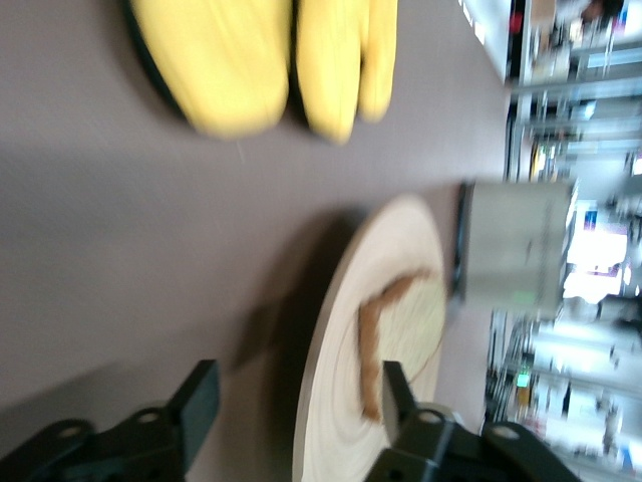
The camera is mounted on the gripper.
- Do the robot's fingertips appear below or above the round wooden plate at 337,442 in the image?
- above
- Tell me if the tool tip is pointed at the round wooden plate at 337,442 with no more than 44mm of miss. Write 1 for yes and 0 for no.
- 0
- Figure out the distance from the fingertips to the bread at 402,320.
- 236mm
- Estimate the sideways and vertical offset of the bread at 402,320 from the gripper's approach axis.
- right 87mm, down 31mm
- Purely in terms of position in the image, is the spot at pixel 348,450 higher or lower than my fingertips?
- lower
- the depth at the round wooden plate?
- 302mm
